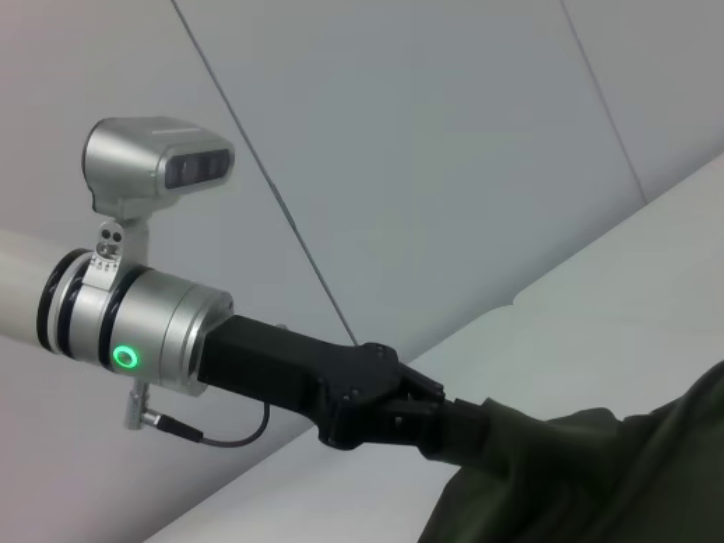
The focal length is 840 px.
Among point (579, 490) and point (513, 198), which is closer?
point (579, 490)

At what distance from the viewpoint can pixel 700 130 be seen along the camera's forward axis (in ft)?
3.264

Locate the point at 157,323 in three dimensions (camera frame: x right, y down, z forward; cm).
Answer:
(-11.0, 2.8, 45.7)

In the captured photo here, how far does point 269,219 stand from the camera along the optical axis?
0.832 m

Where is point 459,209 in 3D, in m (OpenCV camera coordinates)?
(0.104, -0.066, 0.901)

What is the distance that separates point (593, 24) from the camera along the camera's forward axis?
0.932m

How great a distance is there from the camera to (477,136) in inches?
35.41

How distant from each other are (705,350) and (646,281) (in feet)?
0.552

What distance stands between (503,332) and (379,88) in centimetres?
27.4

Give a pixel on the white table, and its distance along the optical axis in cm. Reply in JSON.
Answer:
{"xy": [691, 291], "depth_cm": 69.9}

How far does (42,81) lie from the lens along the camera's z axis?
746 millimetres

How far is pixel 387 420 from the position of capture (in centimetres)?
45.1

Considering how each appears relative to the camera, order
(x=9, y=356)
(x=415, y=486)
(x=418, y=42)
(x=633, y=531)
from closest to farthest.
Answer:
(x=633, y=531)
(x=415, y=486)
(x=9, y=356)
(x=418, y=42)

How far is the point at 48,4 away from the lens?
74.1cm

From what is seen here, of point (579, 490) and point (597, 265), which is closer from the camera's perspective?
point (579, 490)

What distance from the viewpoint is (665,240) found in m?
0.832

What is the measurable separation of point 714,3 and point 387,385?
74.9 centimetres

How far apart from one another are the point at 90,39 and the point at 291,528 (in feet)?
1.496
